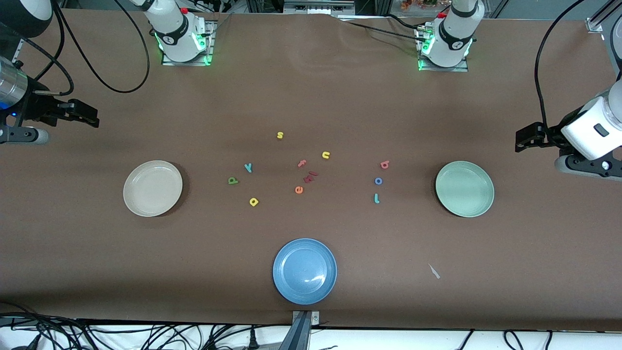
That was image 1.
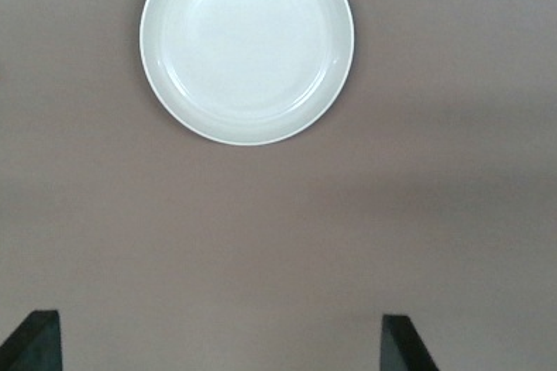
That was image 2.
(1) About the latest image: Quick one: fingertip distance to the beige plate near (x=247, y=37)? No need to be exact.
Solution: The fingertips are 389 millimetres from the beige plate near (x=247, y=37).
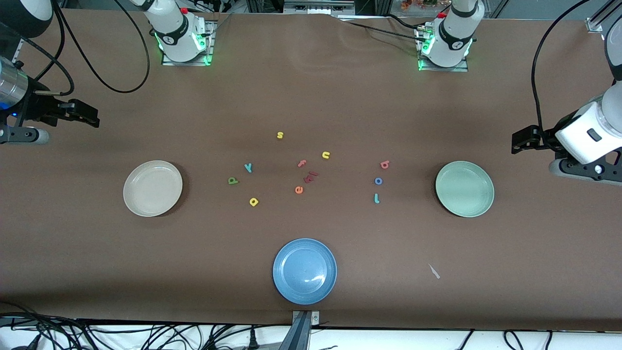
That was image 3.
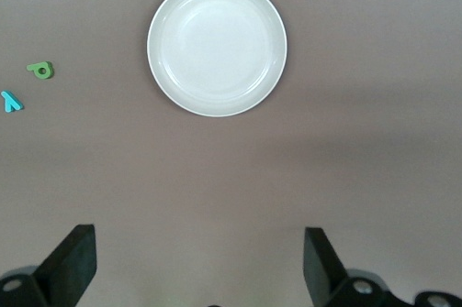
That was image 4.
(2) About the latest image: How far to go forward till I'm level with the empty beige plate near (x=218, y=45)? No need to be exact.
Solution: 374 millimetres ahead.
